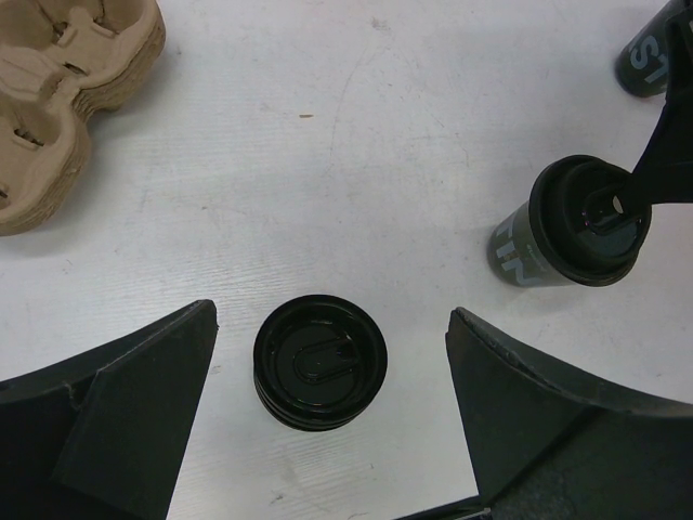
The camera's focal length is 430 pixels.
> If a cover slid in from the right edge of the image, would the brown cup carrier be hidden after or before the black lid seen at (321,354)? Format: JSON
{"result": "after"}
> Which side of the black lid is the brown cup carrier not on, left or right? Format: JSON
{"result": "right"}
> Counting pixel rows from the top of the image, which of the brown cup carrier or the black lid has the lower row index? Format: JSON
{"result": "the brown cup carrier"}
